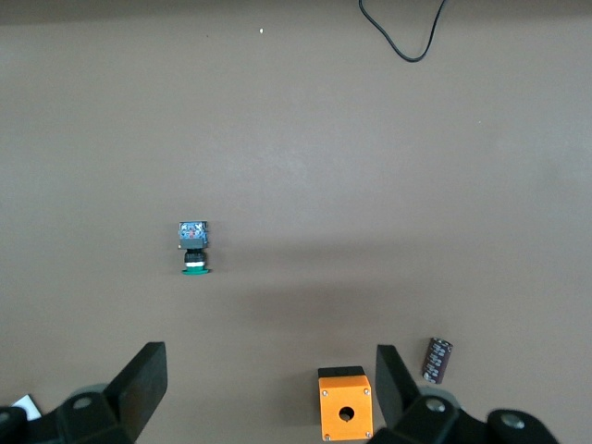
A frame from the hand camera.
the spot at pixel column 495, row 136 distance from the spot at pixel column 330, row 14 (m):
0.307
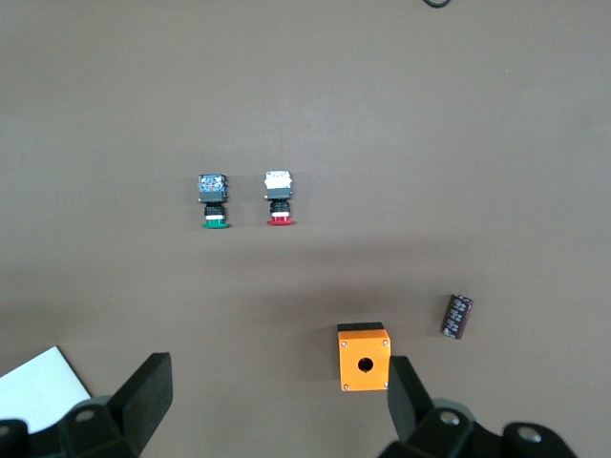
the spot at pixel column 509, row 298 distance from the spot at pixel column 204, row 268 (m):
0.478
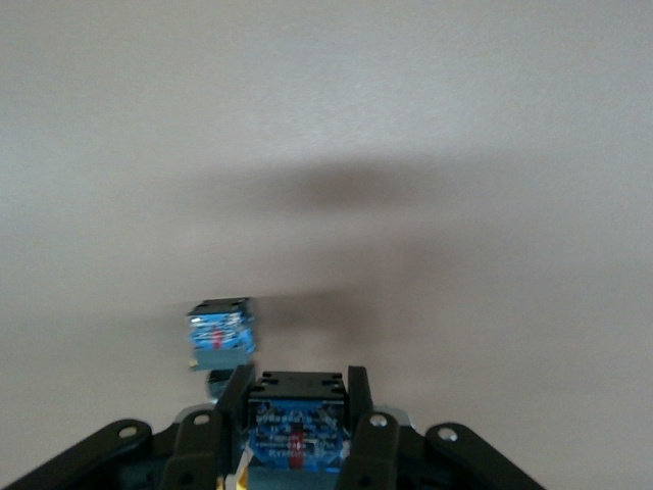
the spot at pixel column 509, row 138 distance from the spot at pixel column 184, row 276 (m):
0.227
